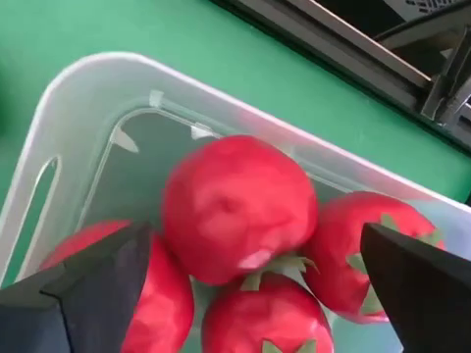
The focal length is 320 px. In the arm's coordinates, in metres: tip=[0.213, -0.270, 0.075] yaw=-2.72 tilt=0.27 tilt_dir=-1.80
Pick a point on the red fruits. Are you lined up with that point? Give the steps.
Red fruits: pixel (237, 212)
Spot straight below the gripper: (252, 225)
Gap right in the picture ≈ -0.005 m
Gap up in the picture ≈ 0.004 m
Picture right, in the arm's axes = (cos(yaw), sin(yaw)) = (cos(-2.72), sin(-2.72)) = (-0.912, -0.409)
Picture up, in the arm's axes = (-sin(yaw), cos(yaw)) = (0.409, -0.912)
Move = gap right × picture right + gap up × picture up = -0.005 × (-0.912, -0.409) + 0.004 × (0.409, -0.912) = (0.006, -0.002) m
Goal = tip + move = (0.213, -0.270) + (0.006, -0.002) = (0.219, -0.272) m
Distance to move = √(0.006² + (-0.002)²) = 0.006 m
Lined up (within 0.02 m)? 0.006 < 0.02, so yes
